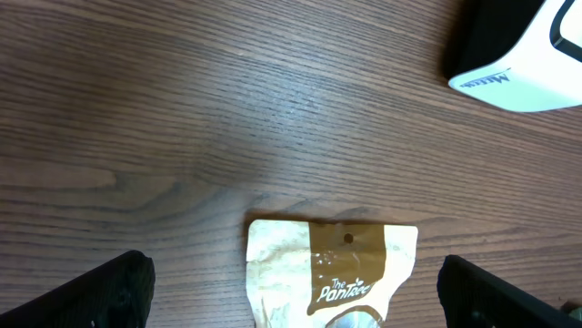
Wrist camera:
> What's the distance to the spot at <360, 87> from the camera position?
21.7 cm
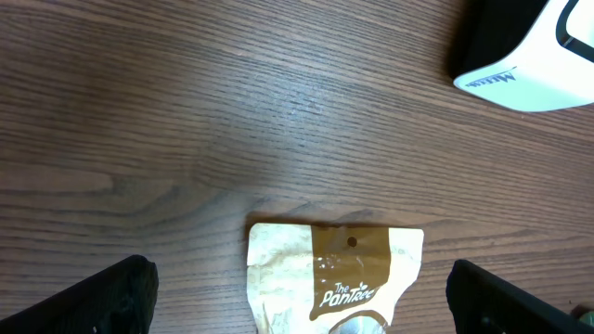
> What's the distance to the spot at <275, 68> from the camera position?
19.8 cm
